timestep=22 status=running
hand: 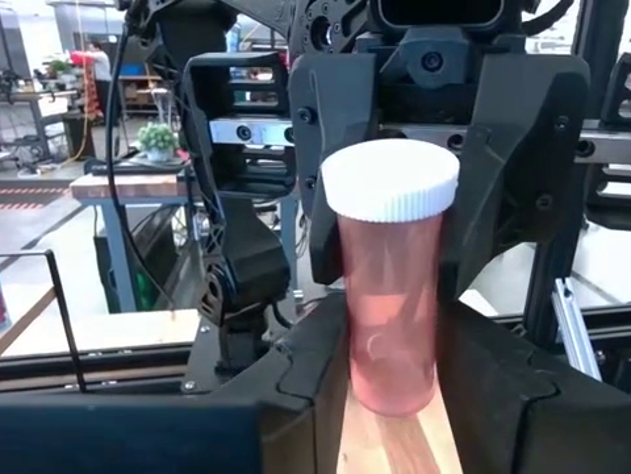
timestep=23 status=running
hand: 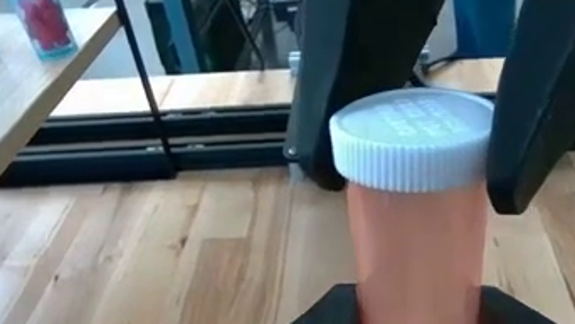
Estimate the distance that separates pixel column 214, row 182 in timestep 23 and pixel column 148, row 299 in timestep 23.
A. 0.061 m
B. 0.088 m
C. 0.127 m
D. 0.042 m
C. 0.127 m
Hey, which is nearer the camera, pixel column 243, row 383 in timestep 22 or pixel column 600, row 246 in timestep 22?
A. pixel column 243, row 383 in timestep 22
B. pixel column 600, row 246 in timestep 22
A. pixel column 243, row 383 in timestep 22
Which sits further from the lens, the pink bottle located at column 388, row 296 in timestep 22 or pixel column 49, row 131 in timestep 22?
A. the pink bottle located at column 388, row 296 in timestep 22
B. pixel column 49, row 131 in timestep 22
B. pixel column 49, row 131 in timestep 22
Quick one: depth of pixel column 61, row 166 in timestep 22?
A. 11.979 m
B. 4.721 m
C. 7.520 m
B. 4.721 m
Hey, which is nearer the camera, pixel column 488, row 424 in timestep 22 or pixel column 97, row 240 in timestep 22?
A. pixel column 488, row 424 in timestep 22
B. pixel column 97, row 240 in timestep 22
A. pixel column 488, row 424 in timestep 22
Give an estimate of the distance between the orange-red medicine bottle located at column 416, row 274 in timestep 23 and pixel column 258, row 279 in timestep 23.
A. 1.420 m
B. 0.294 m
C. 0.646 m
B. 0.294 m
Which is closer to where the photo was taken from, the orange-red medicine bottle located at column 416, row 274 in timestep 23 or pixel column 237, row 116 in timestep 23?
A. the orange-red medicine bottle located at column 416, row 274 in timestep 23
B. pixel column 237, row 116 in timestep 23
A. the orange-red medicine bottle located at column 416, row 274 in timestep 23
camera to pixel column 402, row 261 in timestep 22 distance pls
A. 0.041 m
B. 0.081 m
B. 0.081 m
